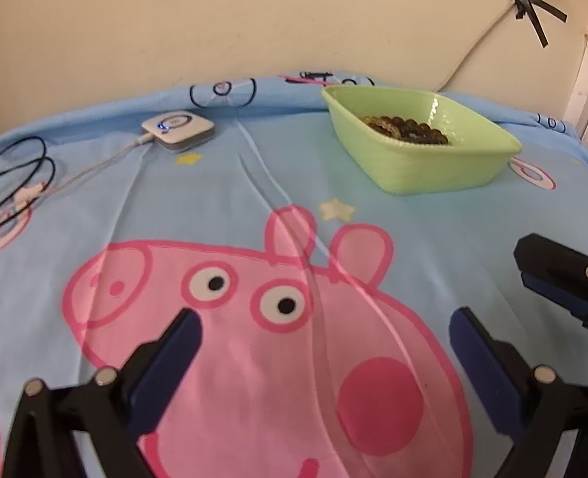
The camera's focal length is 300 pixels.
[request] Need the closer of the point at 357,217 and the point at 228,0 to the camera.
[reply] the point at 357,217
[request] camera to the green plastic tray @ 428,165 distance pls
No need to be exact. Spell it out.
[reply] twenty-one centimetres
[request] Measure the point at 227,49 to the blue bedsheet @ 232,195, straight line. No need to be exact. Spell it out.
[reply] twenty-two centimetres
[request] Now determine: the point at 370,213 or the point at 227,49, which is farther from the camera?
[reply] the point at 227,49
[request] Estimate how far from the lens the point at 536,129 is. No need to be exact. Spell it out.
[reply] thirty-eight centimetres
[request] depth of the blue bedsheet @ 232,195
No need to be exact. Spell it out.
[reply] twenty-three centimetres
